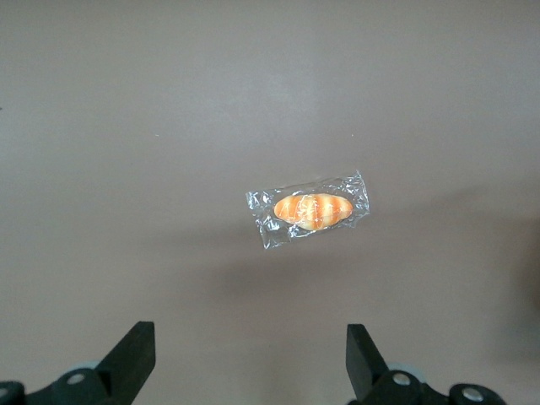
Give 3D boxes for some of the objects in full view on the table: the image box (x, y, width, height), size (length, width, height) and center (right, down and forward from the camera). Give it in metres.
plastic wrapped bread: [246, 171, 124, 78]; [0.199, 0.100, 0.031]; [0.070, 0.012, 0.557] m

